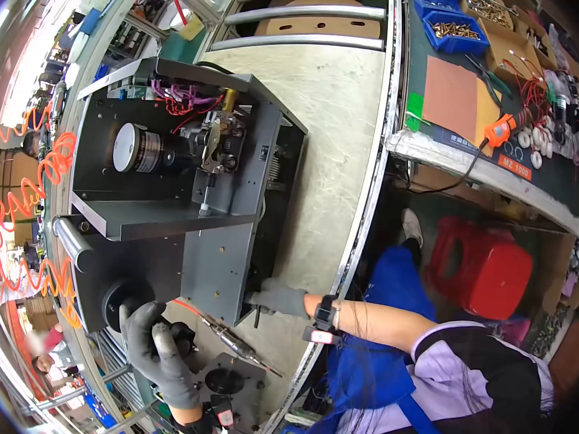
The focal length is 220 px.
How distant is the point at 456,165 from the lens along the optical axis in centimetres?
37.1

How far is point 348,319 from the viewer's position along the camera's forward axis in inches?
13.76

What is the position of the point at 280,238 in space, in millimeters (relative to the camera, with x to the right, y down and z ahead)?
(-21, 50, 513)

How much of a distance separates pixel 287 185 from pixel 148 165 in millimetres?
321

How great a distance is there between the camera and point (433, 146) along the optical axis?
15.21 inches

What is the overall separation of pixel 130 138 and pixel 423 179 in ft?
2.900

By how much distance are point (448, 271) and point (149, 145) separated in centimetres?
103.3

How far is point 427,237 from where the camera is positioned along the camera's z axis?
103.2 centimetres

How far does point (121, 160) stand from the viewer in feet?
0.680

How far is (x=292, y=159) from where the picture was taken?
0.488 m

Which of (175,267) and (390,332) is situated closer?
(390,332)

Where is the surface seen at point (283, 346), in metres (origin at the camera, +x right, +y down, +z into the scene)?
(-0.014, 0.377, 0.567)

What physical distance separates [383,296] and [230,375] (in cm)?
51.7

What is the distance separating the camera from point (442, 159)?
1.259 feet

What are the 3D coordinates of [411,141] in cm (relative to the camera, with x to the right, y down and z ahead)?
(25.5, -15.4, 39.7)

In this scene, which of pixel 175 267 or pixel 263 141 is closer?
pixel 263 141

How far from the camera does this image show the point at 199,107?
335 millimetres

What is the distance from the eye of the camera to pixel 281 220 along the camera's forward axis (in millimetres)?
510

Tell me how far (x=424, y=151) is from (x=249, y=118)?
1.175ft

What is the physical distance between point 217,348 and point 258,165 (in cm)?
69.1
